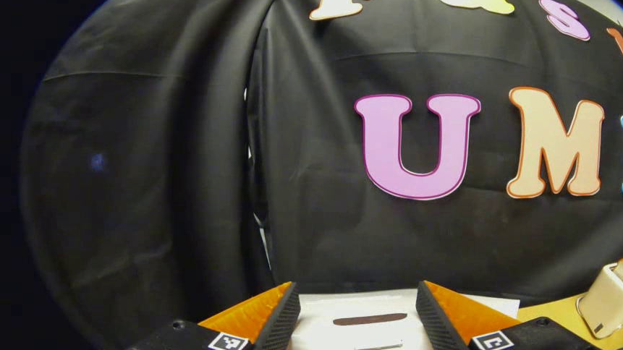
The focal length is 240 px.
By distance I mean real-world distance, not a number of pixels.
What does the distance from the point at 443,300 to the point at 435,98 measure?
1.592ft

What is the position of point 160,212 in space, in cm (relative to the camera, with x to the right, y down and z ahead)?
(-29.6, 7.4, 37.1)

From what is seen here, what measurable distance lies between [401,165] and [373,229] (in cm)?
19.7

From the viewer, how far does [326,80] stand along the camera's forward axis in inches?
22.65

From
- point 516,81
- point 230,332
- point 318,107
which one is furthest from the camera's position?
point 318,107

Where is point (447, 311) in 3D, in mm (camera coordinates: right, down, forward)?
(69, 84, 87)

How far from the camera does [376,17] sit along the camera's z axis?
483mm

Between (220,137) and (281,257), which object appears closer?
(220,137)

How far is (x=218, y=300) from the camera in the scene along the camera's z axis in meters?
0.482

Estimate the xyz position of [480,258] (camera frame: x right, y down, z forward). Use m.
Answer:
(0.423, 0.244, 0.440)

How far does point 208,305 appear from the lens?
1.476 feet

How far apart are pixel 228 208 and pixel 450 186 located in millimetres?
523

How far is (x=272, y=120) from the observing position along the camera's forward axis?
1.914 ft

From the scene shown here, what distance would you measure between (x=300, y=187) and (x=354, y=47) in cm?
44.9

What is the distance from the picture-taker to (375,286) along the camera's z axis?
57.3 centimetres

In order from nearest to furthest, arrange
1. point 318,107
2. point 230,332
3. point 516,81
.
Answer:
point 230,332 < point 516,81 < point 318,107

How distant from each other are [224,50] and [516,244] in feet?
3.096

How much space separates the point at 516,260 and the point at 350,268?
468 mm

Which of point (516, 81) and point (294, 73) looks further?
point (294, 73)

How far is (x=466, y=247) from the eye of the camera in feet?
1.493

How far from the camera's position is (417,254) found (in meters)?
0.514

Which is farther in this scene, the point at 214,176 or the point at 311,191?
the point at 311,191

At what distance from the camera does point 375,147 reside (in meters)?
0.536
